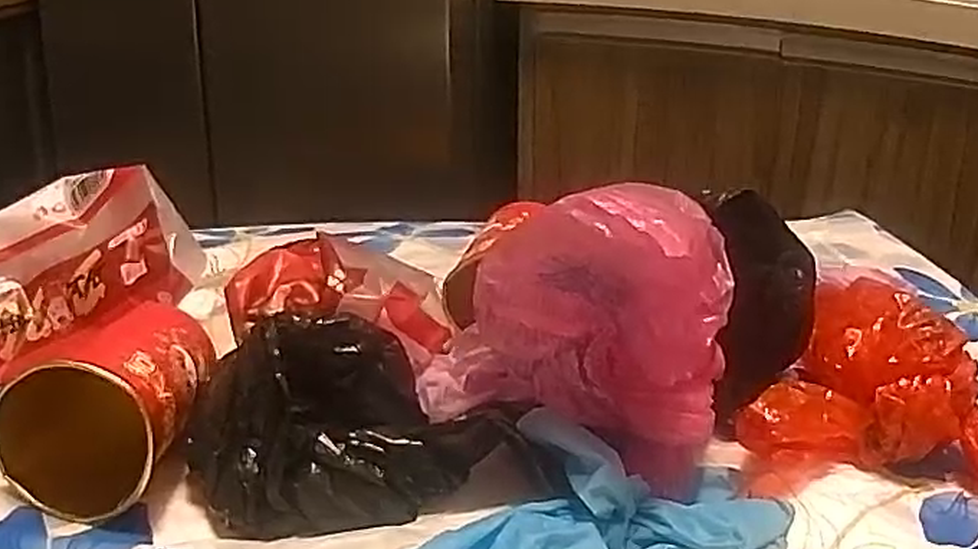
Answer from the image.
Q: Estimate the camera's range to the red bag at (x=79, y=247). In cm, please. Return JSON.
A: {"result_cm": 38.8}
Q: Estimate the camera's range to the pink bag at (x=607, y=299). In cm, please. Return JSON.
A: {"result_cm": 28.5}
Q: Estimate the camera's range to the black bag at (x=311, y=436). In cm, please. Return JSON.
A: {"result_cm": 29.7}
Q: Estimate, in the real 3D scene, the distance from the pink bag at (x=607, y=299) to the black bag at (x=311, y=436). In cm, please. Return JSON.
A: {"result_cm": 11.2}
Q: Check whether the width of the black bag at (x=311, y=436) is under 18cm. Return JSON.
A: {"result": true}
